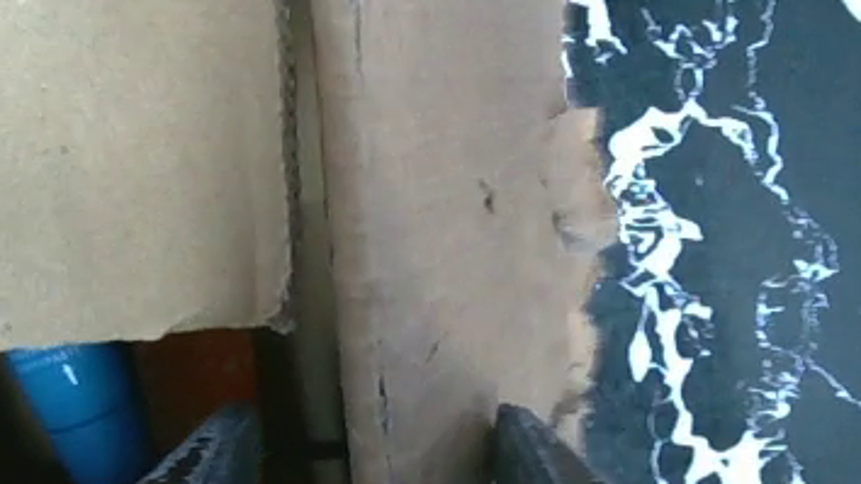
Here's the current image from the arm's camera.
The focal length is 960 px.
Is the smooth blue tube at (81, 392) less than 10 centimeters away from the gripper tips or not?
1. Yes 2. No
2

